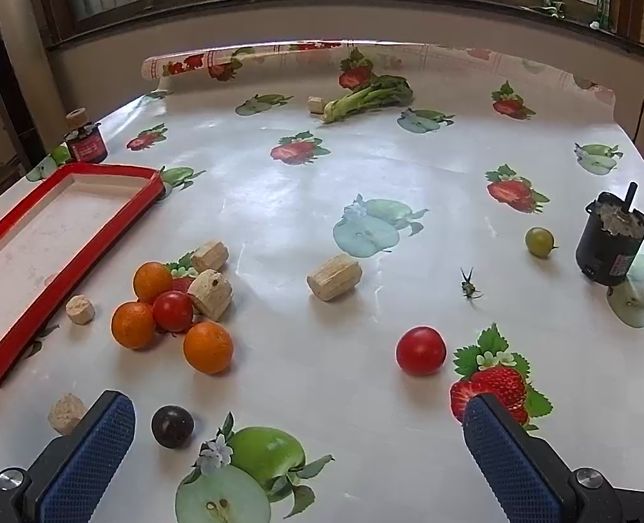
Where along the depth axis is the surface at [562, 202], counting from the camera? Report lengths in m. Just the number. 0.388
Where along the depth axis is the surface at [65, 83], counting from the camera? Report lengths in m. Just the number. 1.762
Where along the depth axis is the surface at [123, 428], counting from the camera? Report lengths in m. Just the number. 0.094
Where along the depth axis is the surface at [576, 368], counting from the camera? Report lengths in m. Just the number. 0.245
